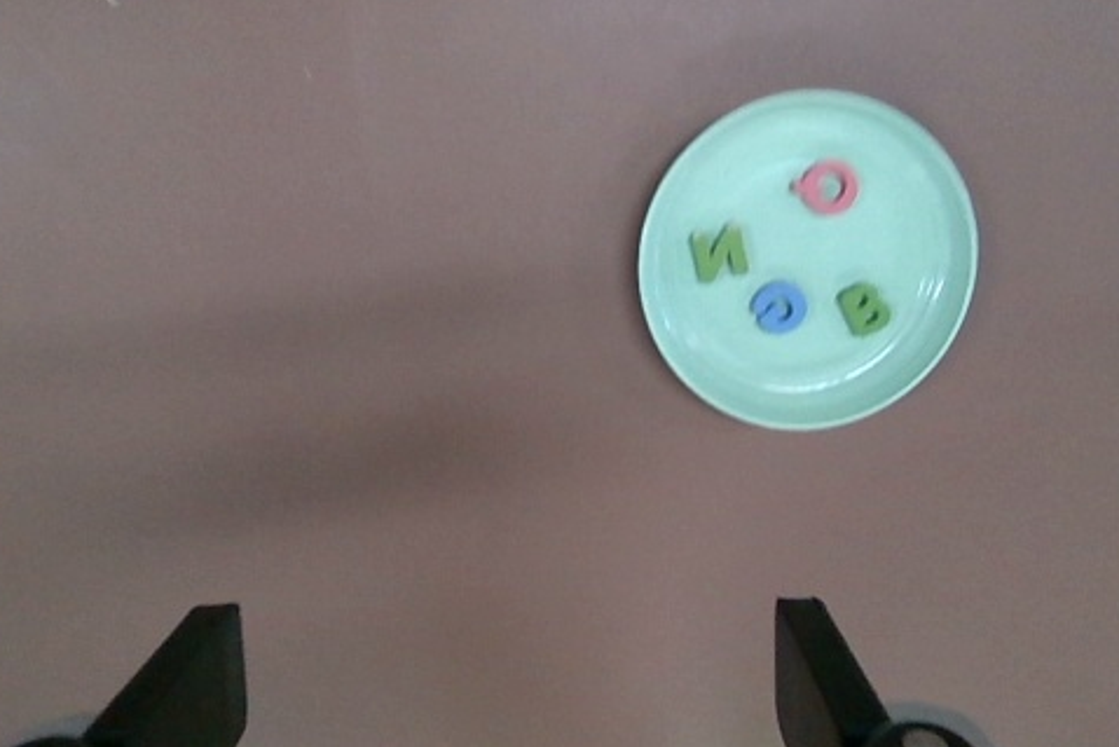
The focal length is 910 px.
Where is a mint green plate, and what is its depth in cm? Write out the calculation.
Position in the image: (811, 242)
Opposite edges: (640, 259), (977, 259)
Span in the image = 977 - 640 = 337 px
Actual span ~ 19.6 cm
Depth = focal length * actual span / span in the image = 910 * 19.6 / 337 = 52.9 cm
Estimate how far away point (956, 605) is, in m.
0.59
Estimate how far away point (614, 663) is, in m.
0.59
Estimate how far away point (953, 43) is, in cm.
52.5
